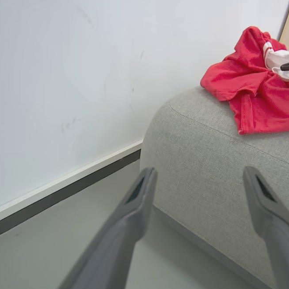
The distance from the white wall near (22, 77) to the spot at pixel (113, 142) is 28.8 centimeters.
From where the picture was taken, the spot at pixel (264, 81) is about 33.1 centimeters away.
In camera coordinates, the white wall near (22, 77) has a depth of 44.1 centimeters.
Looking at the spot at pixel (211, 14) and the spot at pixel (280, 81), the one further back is the spot at pixel (211, 14).
